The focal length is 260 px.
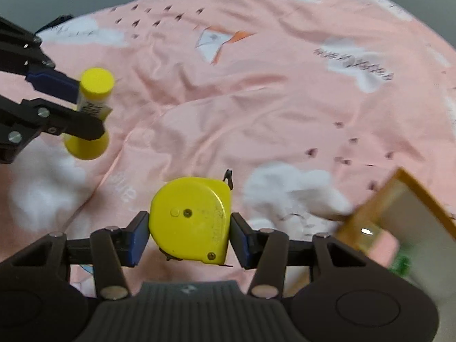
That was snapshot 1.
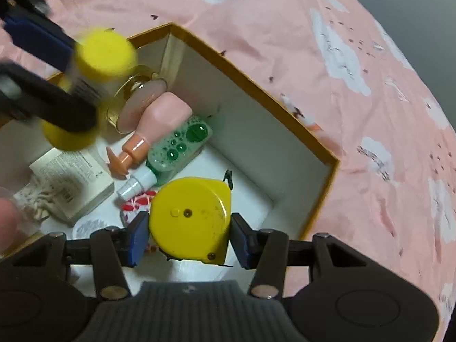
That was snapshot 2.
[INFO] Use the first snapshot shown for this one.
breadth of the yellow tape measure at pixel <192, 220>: 1.6 in
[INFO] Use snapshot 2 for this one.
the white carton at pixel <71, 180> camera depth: 8.6 in
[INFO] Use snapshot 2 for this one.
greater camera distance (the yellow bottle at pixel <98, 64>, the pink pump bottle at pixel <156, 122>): the pink pump bottle
